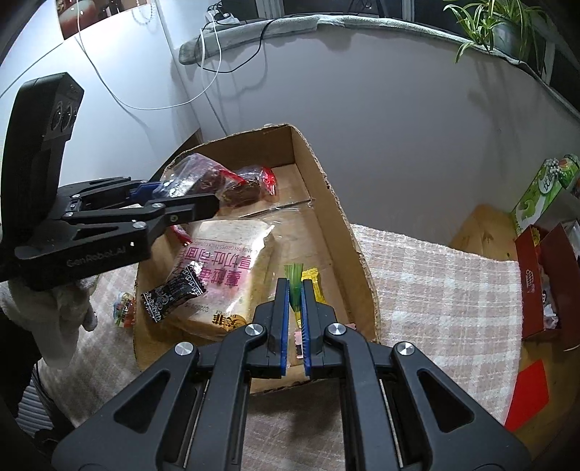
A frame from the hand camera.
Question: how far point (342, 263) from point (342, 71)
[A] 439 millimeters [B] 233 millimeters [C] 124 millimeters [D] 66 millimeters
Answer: A

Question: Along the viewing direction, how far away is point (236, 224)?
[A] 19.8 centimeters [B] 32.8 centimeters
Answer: A

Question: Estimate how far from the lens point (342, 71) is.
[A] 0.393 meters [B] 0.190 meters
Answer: A

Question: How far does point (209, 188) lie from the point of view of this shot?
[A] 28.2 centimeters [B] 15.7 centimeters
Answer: B

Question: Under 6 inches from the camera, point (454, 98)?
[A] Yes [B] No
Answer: B

